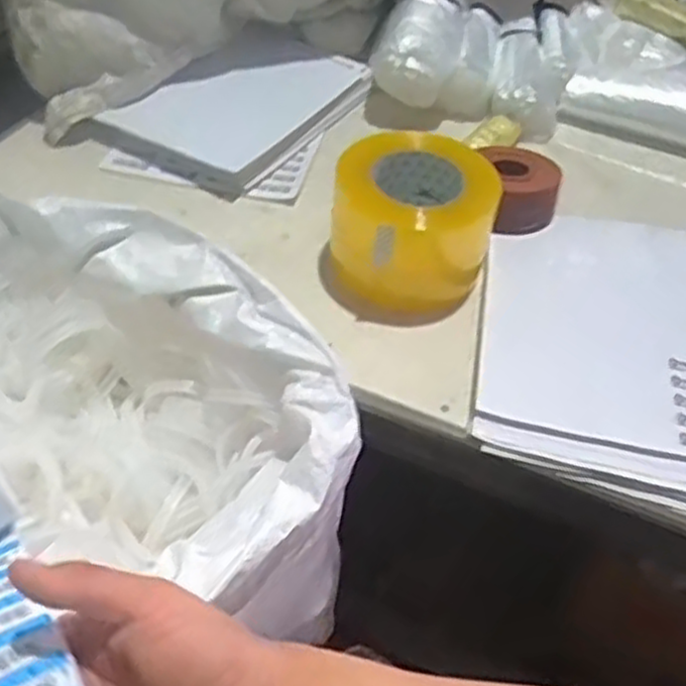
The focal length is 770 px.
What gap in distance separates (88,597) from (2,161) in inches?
22.12

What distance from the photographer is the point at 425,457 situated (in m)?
0.630

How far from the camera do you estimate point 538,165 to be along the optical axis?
2.439ft

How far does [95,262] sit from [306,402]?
194 millimetres

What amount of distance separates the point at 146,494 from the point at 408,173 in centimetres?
36.0

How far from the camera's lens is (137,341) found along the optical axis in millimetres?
553

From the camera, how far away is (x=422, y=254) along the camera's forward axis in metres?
0.653

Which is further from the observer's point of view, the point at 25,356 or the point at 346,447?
the point at 25,356

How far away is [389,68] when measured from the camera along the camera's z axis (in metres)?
0.831

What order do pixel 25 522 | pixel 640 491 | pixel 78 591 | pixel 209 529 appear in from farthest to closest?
pixel 640 491 > pixel 25 522 > pixel 209 529 > pixel 78 591

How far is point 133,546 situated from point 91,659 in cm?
14.1

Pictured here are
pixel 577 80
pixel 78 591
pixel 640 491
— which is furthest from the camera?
pixel 577 80

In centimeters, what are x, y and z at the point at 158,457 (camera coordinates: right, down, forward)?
(-12.0, 7.4, 51.3)

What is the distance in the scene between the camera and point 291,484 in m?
0.432

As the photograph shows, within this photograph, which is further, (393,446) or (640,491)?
(393,446)

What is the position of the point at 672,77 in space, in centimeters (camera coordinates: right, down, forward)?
(38.8, -31.3, 88.0)

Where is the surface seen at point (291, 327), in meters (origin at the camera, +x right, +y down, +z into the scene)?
(-0.034, -0.010, 0.512)

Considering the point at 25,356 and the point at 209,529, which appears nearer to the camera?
the point at 209,529

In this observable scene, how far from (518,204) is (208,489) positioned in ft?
1.263

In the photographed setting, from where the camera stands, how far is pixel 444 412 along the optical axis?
599 mm

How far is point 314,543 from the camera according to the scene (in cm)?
48.8

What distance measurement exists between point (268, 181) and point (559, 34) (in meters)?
0.445

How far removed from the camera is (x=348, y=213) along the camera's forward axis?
643 millimetres
